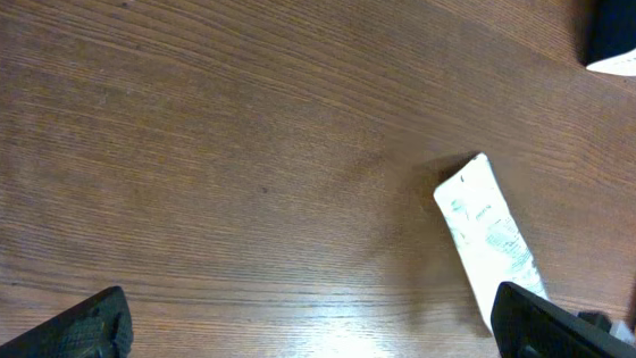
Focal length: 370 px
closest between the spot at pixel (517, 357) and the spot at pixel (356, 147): spot at pixel (517, 357)
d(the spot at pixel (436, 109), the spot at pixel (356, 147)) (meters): 0.083
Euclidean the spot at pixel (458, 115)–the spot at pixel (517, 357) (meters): 0.272
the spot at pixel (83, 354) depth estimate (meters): 0.078
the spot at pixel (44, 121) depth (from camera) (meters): 0.218
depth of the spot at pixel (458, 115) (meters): 0.327
